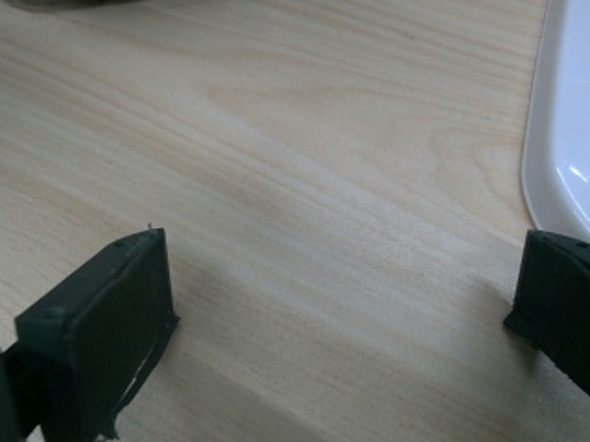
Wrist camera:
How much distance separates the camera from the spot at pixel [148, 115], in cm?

13.2 centimetres

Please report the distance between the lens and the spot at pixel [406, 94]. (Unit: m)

0.133 metres

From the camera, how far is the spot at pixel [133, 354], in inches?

2.7 inches

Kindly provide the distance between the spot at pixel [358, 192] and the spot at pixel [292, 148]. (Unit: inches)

1.0 inches

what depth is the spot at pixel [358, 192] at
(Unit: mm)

116 millimetres

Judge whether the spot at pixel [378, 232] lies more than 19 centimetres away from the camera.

No

